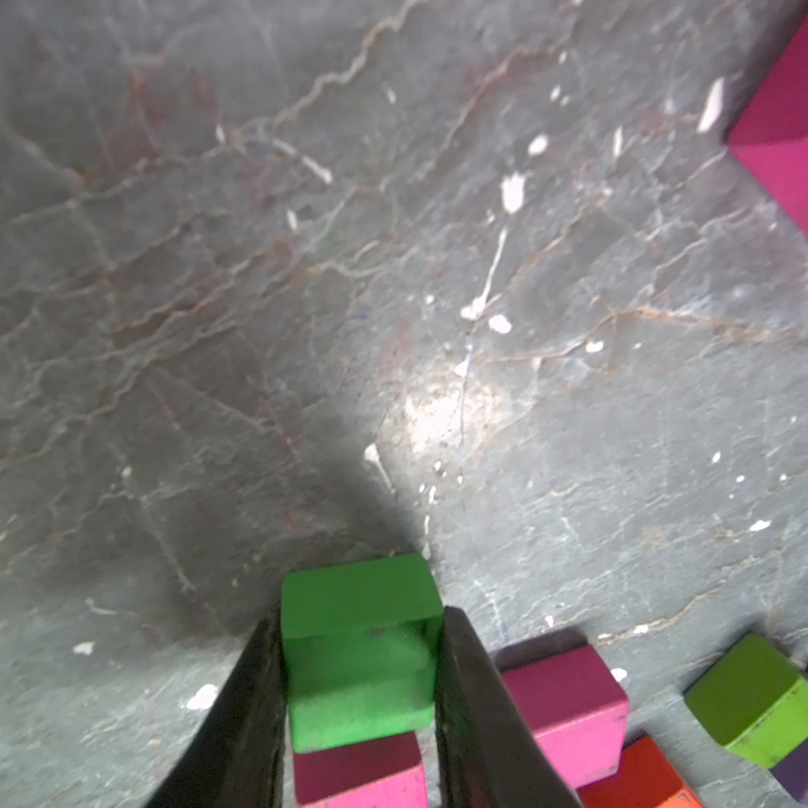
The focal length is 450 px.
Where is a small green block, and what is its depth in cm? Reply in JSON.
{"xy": [357, 658], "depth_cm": 8.1}
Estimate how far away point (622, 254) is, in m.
0.08
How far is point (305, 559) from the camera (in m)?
0.09
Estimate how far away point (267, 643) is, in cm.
8.1
